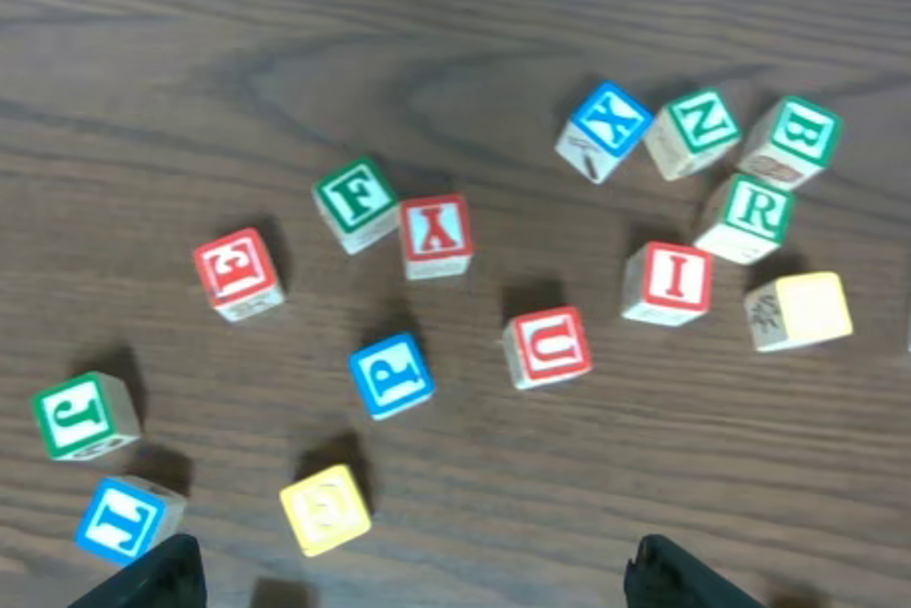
Prompt: If a spotlight sweeping sideways lit the yellow-topped cube near (798, 311) first and then the yellow cube near (329, 519), which way was it moving, right or left?
Response: left

Prompt: After turning the image 90 degrees counterclockwise, is the yellow cube near (329, 519) below or above the yellow-topped cube near (798, 311)?
Response: below

Prompt: If the image were displayed upside down on a monitor, which of the yellow-topped cube near (798, 311) or the yellow cube near (329, 519) would a viewer see further down the screen?
Response: the yellow-topped cube

Prompt: Hit the red-framed cube near (232, 260) from its right side, as seen in the image: would it move toward the picture's middle?
Response: no

